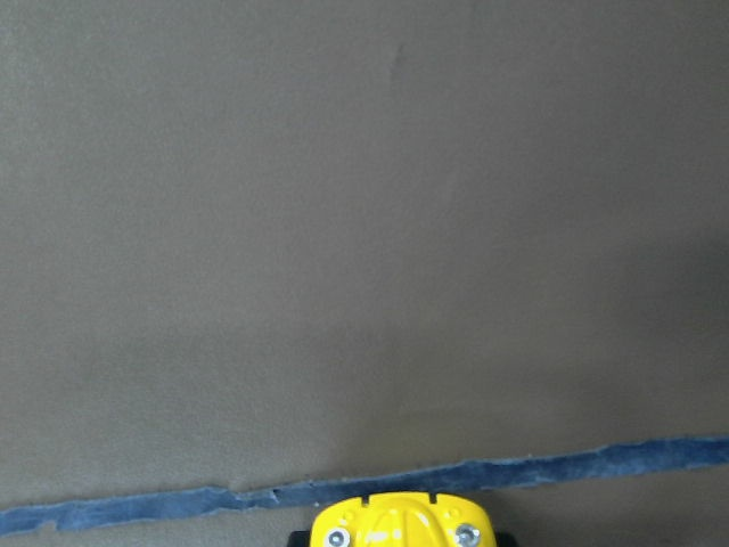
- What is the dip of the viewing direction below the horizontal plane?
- 77 degrees
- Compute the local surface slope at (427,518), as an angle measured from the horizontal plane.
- 67 degrees
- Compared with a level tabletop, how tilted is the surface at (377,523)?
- 62 degrees
